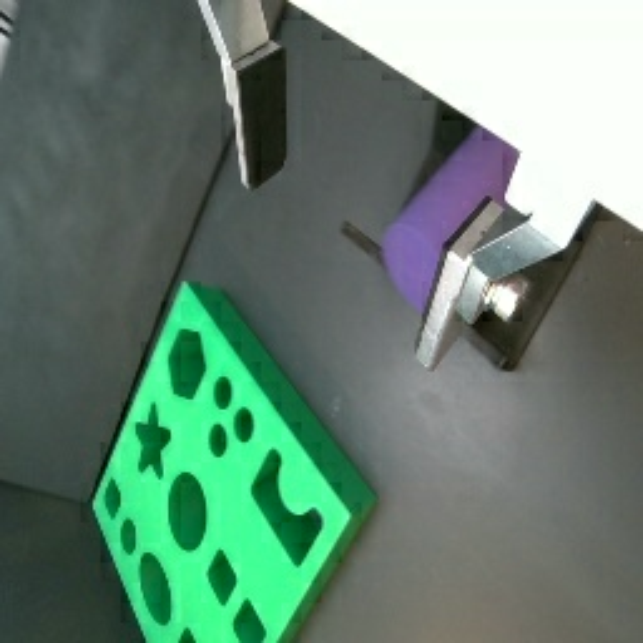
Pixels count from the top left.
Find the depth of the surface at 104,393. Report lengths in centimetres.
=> It's roughly 48.1 cm from the lens.
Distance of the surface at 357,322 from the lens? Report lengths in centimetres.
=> I'd estimate 33.8 cm.
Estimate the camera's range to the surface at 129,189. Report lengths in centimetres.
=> Roughly 42.0 cm.
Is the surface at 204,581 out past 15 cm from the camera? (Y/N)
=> Y.
